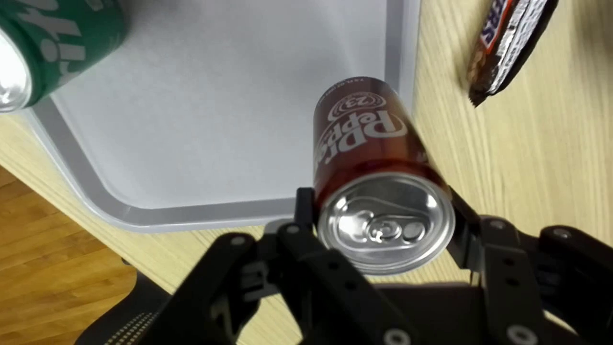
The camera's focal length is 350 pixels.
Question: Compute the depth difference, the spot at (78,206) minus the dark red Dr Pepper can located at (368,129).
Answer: by 203 mm

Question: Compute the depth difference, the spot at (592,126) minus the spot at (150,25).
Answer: by 52 mm

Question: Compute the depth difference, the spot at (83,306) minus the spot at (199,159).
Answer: by 1411 mm

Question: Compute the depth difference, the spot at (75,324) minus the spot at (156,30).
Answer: by 1569 mm

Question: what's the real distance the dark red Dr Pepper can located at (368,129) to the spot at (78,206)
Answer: I'd say 336 mm.

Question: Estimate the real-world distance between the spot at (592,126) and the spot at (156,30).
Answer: roughly 363 mm

